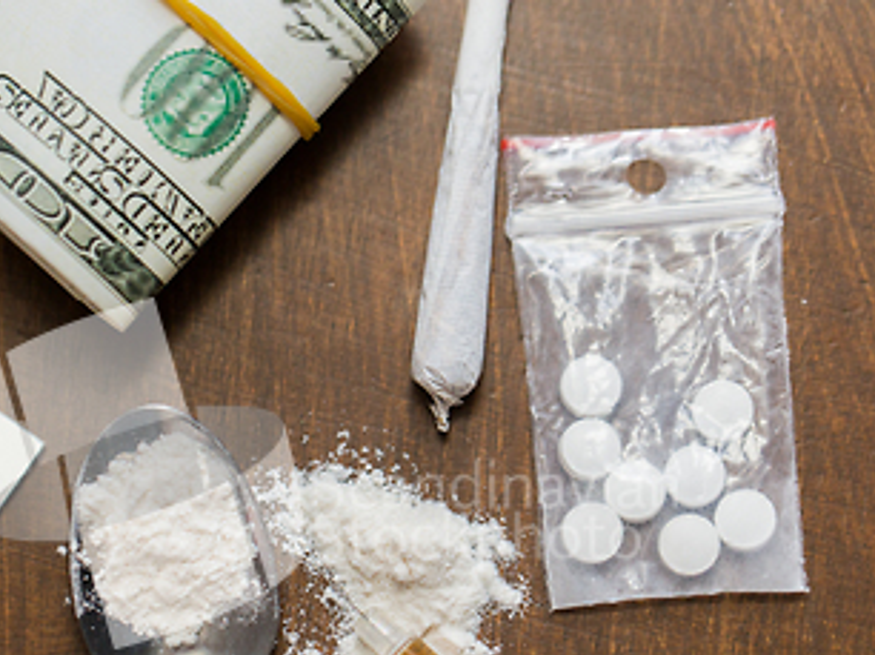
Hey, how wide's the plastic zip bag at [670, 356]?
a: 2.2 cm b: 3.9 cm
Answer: b
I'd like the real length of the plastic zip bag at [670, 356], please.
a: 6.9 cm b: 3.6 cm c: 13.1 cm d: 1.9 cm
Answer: a
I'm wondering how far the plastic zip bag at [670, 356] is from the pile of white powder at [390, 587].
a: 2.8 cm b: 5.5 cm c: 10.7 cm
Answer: b
